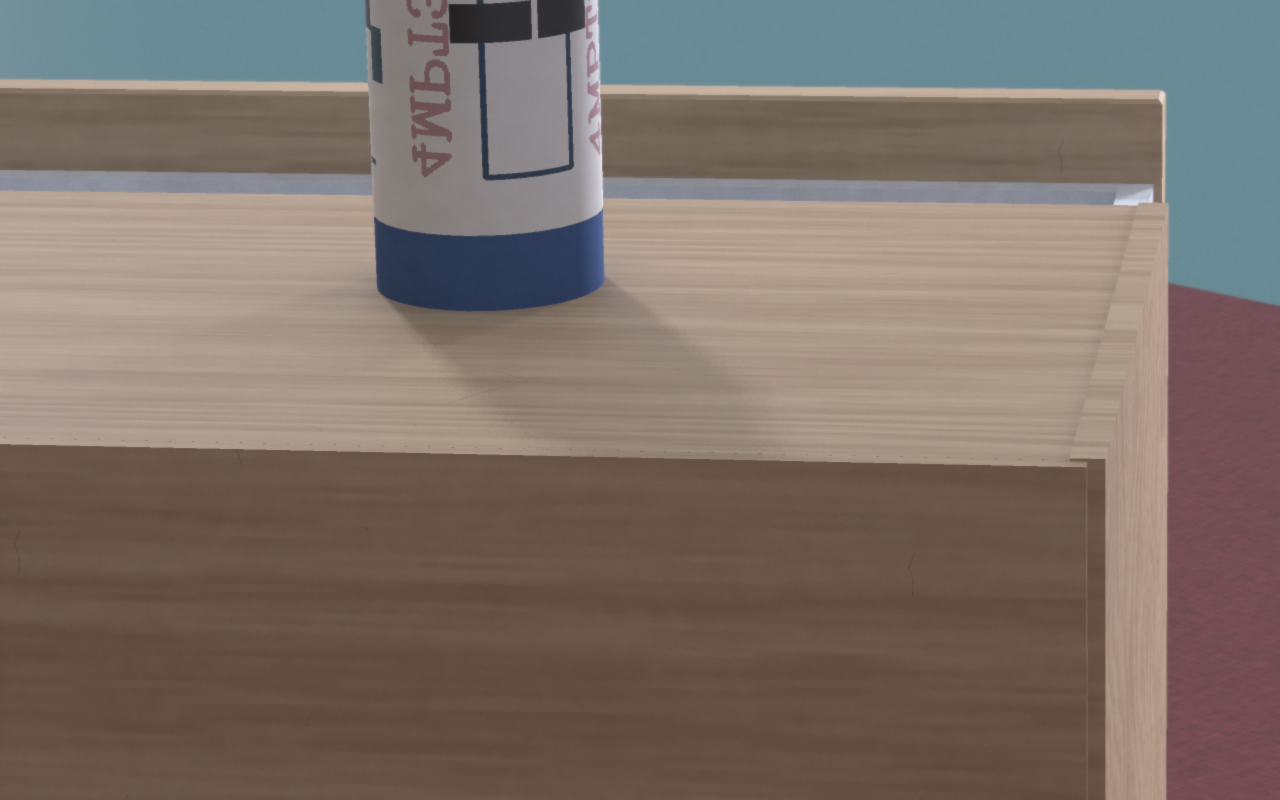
- Is distance camera to the spot at pixel (380, 39) smaller than 49 cm?
- no
- Does the spot at pixel (570, 782) fall at a range of less than 200 cm from the camera?
- yes
- I want the one farther from the camera, the spot at pixel (639, 712) or the spot at pixel (255, 149). Answer in a sentence.
- It's the spot at pixel (255, 149).
